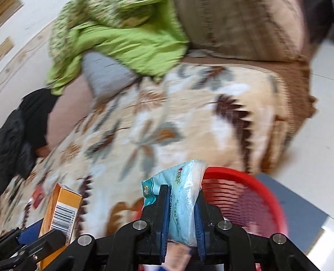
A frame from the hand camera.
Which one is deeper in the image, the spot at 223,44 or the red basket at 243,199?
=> the spot at 223,44
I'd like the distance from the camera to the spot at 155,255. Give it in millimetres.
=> 62 mm
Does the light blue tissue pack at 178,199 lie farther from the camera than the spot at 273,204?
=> no
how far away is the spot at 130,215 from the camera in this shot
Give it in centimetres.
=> 27.8 cm
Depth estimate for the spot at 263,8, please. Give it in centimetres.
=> 27.5 cm
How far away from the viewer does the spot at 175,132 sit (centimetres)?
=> 35.3 cm
